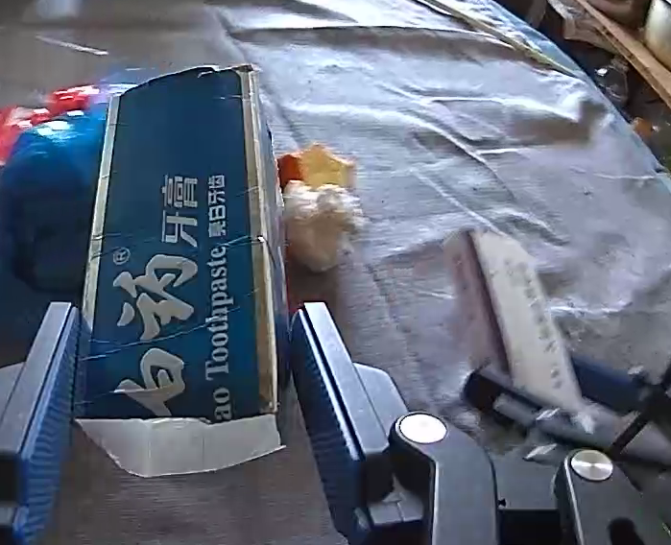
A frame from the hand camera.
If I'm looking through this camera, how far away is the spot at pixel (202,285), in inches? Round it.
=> It's 4 inches away.
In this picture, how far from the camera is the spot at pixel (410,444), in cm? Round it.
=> I'd estimate 8 centimeters.
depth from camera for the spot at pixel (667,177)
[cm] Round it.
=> That's 54 centimeters.
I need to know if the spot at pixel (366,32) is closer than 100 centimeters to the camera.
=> Yes
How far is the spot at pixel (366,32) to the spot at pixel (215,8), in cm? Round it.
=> Close to 15 centimeters.
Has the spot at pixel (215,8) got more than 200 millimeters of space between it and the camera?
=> Yes
